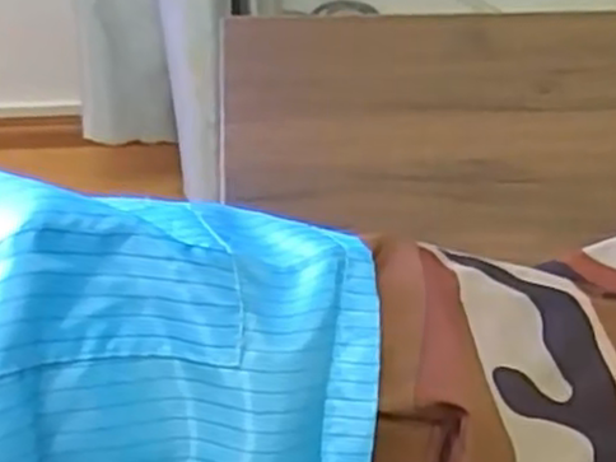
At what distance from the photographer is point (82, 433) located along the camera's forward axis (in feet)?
0.734

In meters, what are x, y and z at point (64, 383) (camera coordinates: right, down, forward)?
(-0.057, 0.035, 0.219)

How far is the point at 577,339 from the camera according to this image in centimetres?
26.5

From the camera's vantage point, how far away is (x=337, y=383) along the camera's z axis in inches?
10.33

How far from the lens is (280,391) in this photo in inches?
9.41

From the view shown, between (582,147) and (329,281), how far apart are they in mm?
205

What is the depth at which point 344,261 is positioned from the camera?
26.7 cm

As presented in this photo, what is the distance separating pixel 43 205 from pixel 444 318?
11.8cm

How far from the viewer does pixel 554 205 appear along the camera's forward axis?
0.392 m

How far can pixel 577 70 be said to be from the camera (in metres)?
0.445

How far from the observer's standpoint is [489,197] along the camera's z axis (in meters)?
0.392

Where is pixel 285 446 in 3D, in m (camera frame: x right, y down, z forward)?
(-0.005, 0.056, 0.242)

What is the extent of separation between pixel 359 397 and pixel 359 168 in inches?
6.13

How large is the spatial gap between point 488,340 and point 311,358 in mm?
54

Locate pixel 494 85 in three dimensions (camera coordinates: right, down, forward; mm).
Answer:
(95, -73, 436)

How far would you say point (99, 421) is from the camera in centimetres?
22.7
